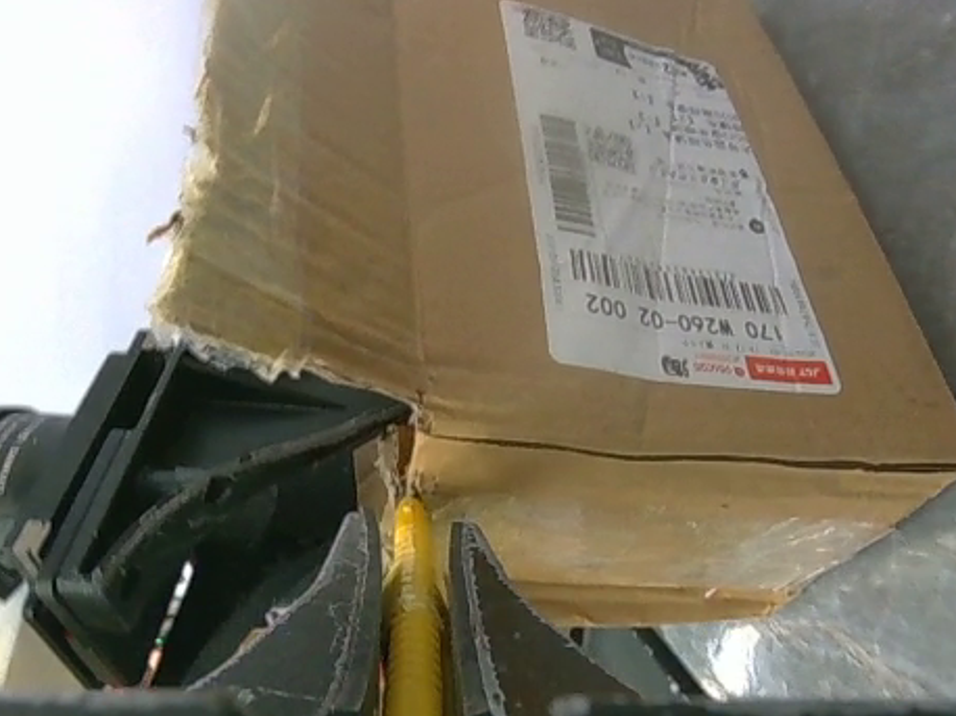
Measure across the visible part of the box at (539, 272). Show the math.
Actual size ~ 18.0 cm
Endpoints: (183, 208), (923, 341)
Size in the image = sqrt((923 - 183)**2 + (341 - 208)**2) = 752 px
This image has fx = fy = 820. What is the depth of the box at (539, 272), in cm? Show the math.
Distance from the camera = focal length * actual size / size in the image = 820 * 18.0 / 752 = 19.6 cm
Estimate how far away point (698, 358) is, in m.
0.192
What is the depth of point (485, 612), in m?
0.099
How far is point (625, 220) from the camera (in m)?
0.212
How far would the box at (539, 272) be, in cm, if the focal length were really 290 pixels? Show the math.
Distance from the camera = focal length * actual size / size in the image = 290 * 18.0 / 752 = 6.9 cm
